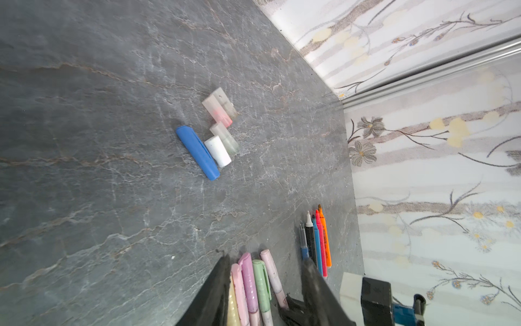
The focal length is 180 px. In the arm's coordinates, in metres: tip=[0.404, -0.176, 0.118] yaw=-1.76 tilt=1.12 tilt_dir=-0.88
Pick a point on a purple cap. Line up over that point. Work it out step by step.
Purple cap: at (245, 262)
Going straight down, the gripper lands at: (171, 249)
Gap right in the image ≈ 0.079 m
Gap up in the image ≈ -0.019 m
Image right, in the arm's axes = (cos(yaw), sin(yaw)) = (cos(-1.76), sin(-1.76)) = (-0.188, -0.982)
Image up, in the arm's axes = (-sin(yaw), cos(yaw)) = (0.982, -0.188)
Move = gap right × image right + gap up × image up = 0.079 × (-0.188, -0.982) + (-0.019) × (0.982, -0.188) = (-0.034, -0.074) m
Goal = tip + move = (0.404, -0.176) + (-0.034, -0.074) = (0.370, -0.250) m
Length of the move = √((-0.034)² + (-0.074)²) = 0.081 m
Already lined up (within 0.02 m)? 0.081 ≥ 0.02, so no
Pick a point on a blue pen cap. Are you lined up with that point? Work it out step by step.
Blue pen cap: at (187, 135)
Going straight down, the gripper lands at: (171, 249)
Gap right in the image ≈ -0.005 m, after correcting for the viewing angle (in raw pixels, the point is right of the landing spot)
Gap up in the image ≈ 0.092 m
Image right, in the arm's axes = (cos(yaw), sin(yaw)) = (cos(-1.76), sin(-1.76)) = (-0.188, -0.982)
Image up, in the arm's axes = (-sin(yaw), cos(yaw)) = (0.982, -0.188)
Move = gap right × image right + gap up × image up = -0.005 × (-0.188, -0.982) + 0.092 × (0.982, -0.188) = (0.091, -0.012) m
Goal = tip + move = (0.404, -0.176) + (0.091, -0.012) = (0.495, -0.188) m
Length of the move = √(0.091² + (-0.012)²) = 0.092 m
Lined up (within 0.02 m)? 0.092 ≥ 0.02, so no
